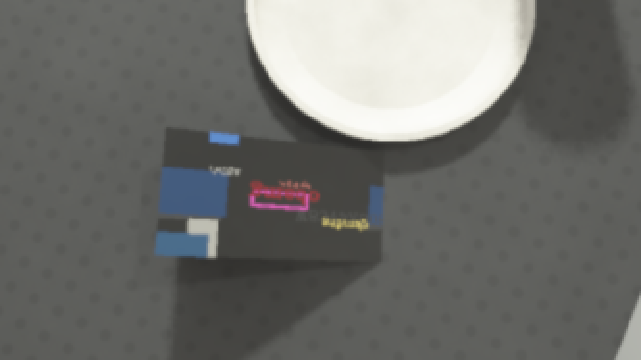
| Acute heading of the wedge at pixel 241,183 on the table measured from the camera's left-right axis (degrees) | 2 |
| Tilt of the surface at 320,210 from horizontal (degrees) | 28 |
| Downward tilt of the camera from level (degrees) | 85 |
